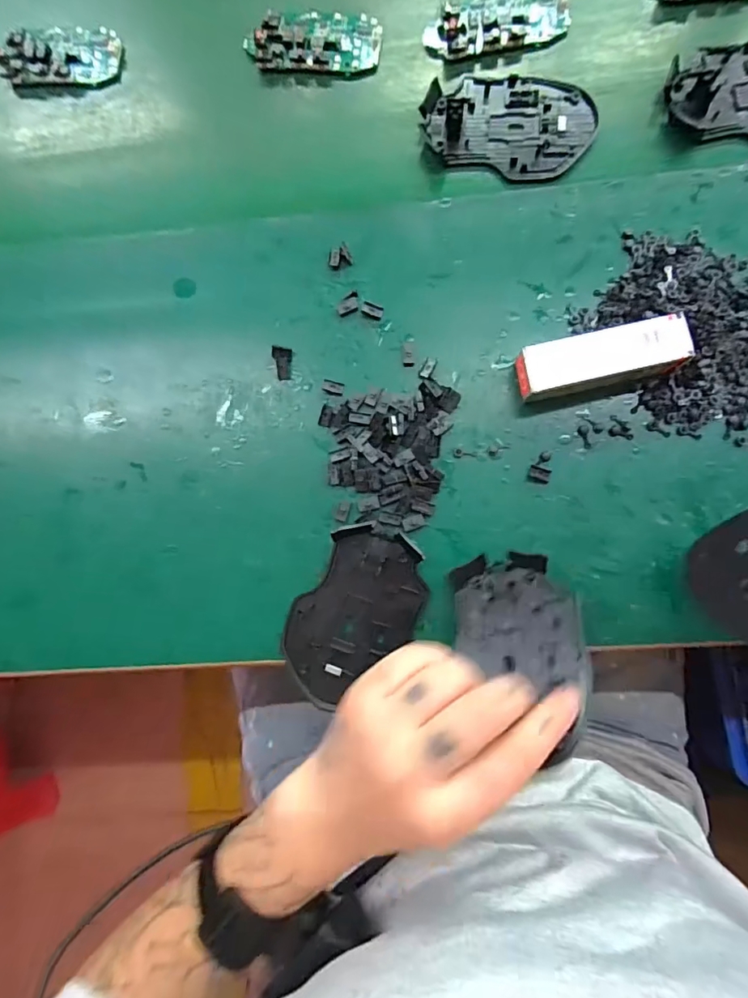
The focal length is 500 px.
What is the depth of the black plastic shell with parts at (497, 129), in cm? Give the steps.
Opposite edges: (420, 129), (597, 129)
Real size ≈ 12.1 cm
Apparent size = 597 − 420 = 177 px
Distance from the camera = focal length × real size / apparent size = 500 × 12.1 / 177 = 34.2 cm
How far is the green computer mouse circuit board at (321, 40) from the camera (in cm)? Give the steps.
Opposite edges: (243, 39), (382, 47)
Real size ≈ 9.9 cm
Apparent size = √((382 − 243)² + (47 − 39)²) = 139 px
Distance from the camera = focal length × real size / apparent size = 500 × 9.9 / 139 = 35.6 cm
